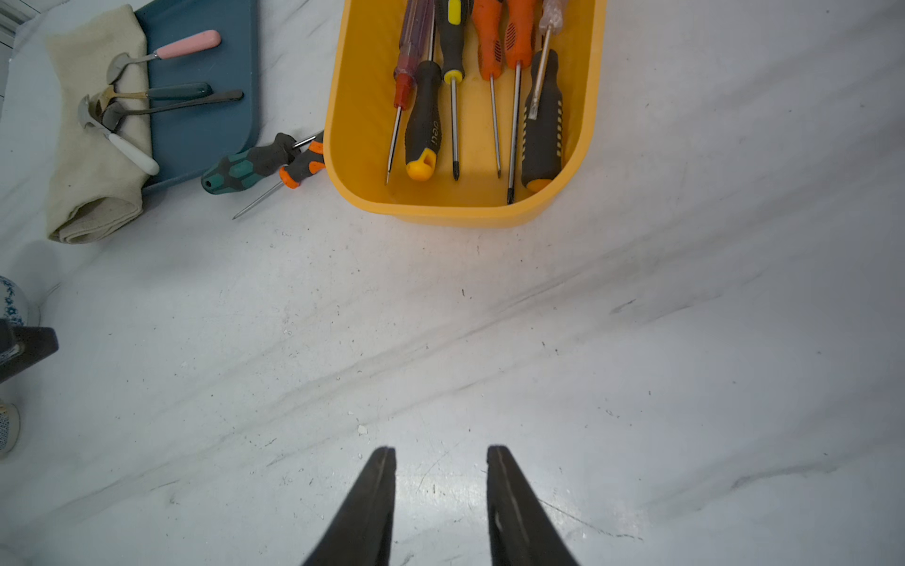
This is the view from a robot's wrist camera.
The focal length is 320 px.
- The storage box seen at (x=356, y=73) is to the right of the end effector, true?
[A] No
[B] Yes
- A
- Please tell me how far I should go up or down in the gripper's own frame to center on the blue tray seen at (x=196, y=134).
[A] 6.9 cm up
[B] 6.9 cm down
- A
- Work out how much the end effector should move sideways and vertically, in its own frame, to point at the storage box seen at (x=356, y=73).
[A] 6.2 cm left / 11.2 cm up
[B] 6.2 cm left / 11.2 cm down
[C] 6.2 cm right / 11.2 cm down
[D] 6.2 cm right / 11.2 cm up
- A
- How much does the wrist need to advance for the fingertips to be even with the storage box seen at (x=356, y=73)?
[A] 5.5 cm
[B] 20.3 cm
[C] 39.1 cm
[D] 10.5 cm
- B
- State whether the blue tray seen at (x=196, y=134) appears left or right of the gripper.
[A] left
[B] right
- A
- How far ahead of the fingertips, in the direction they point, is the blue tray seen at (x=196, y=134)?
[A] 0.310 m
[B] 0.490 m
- A
